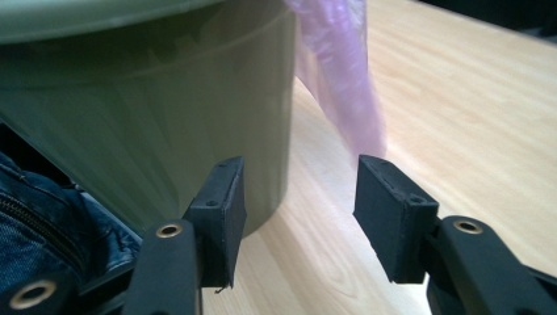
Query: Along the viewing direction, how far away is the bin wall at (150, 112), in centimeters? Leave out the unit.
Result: 13.3
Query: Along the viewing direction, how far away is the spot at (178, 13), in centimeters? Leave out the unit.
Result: 10.4
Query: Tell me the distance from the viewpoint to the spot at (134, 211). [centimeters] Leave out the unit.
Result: 18.8
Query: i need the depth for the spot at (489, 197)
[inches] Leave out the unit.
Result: 9.9
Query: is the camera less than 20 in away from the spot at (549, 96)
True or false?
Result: true
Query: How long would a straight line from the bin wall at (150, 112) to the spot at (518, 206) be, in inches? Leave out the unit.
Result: 11.6
